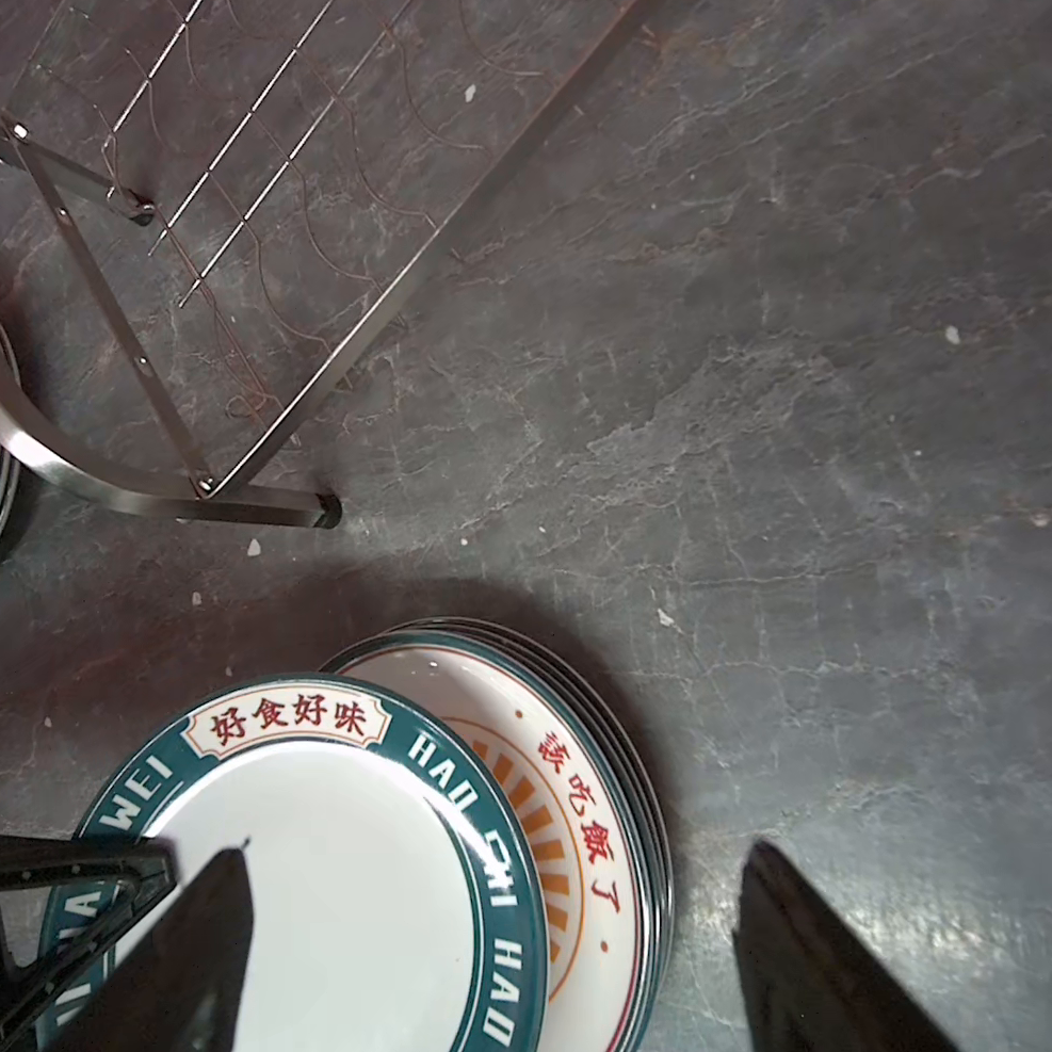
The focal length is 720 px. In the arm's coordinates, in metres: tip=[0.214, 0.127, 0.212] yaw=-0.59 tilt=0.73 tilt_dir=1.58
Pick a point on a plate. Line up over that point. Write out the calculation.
Plate: at (394, 986)
Where the gripper would land: (732, 696)
Offset right in the picture ~ -0.110 m
Offset up in the picture ~ -0.096 m
Picture right, in the arm's axes = (cos(yaw), sin(yaw)) = (cos(-0.59), sin(-0.59)) = (0.831, -0.556)
Picture up, in the arm's axes = (-sin(yaw), cos(yaw)) = (0.556, 0.831)
Move = offset right * picture right + offset up * picture up = -0.110 * (0.831, -0.556) + (-0.096) * (0.556, 0.831) = (-0.145, -0.019) m
Goal = tip + move = (0.214, 0.127) + (-0.145, -0.019) = (0.069, 0.108) m
Length of the move = sqrt((-0.145)**2 + (-0.019)**2) = 0.146 m
Already lined up (within 0.02 m)? 0.146 >= 0.02, so no
